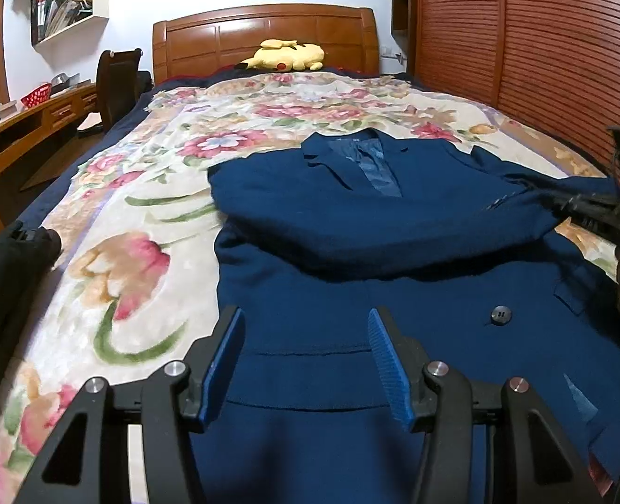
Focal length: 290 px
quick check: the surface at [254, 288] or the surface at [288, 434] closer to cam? The surface at [288, 434]
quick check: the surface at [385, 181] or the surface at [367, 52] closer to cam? The surface at [385, 181]
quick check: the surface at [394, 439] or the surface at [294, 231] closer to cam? The surface at [394, 439]
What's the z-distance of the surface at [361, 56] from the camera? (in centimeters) 155.4 cm
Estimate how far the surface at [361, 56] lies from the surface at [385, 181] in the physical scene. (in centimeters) 165.3 cm
